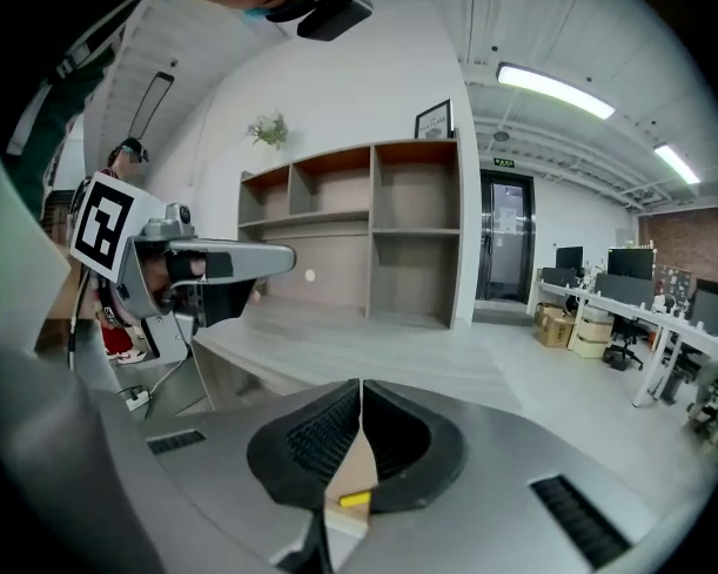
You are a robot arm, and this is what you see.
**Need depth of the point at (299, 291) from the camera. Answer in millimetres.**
Estimated at 795 millimetres.

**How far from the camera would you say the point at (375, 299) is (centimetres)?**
Looks like 61.5 centimetres.

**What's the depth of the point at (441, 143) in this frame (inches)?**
Depth: 16.3 inches.

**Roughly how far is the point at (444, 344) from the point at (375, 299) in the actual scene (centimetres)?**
Close to 29.0 centimetres.

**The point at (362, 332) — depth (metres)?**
Estimated at 0.448 metres.

